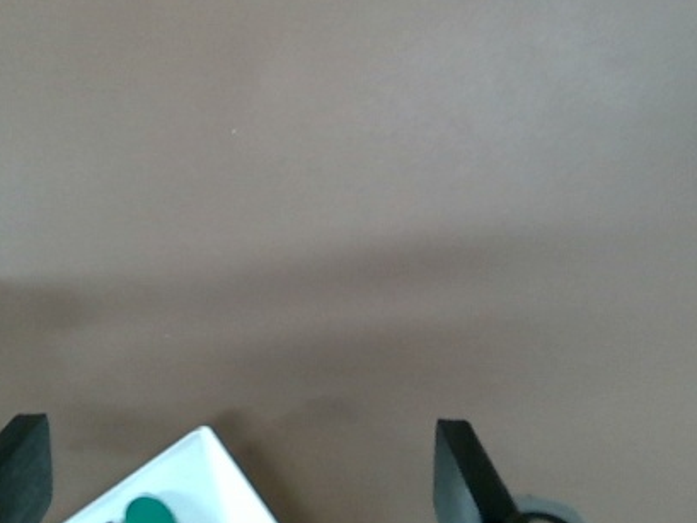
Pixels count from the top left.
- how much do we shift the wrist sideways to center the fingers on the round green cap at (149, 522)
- 8 cm to the left
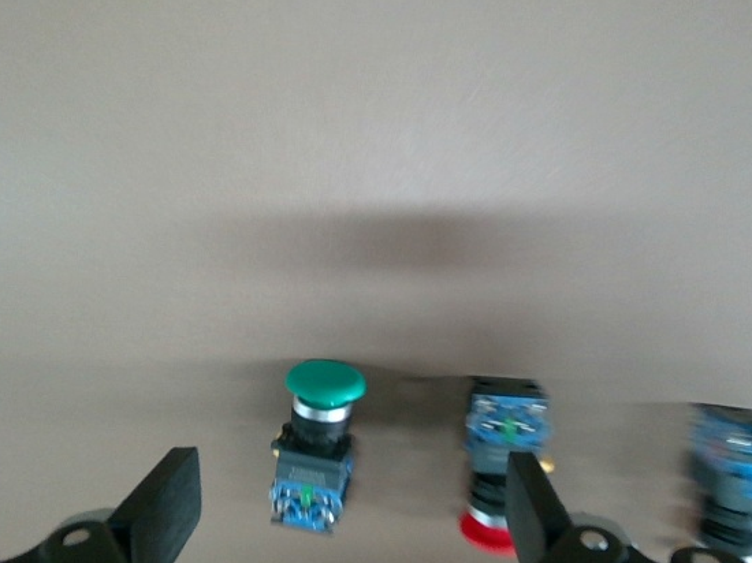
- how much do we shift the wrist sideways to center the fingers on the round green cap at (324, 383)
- 2 cm to the left
